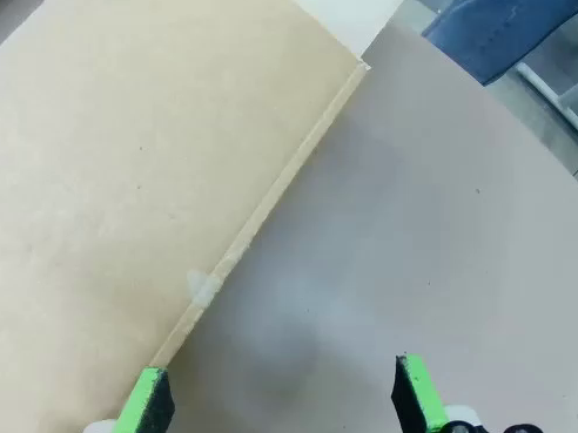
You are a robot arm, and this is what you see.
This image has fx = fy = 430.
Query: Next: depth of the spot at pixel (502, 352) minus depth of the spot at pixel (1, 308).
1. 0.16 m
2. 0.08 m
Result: 1. 0.16 m
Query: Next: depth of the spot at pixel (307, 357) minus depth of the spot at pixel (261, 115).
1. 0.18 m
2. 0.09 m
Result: 2. 0.09 m
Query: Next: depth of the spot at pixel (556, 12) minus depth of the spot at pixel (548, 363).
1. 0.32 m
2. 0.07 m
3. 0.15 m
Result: 1. 0.32 m
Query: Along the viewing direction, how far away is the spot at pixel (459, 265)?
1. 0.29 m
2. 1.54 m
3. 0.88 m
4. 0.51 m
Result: 1. 0.29 m
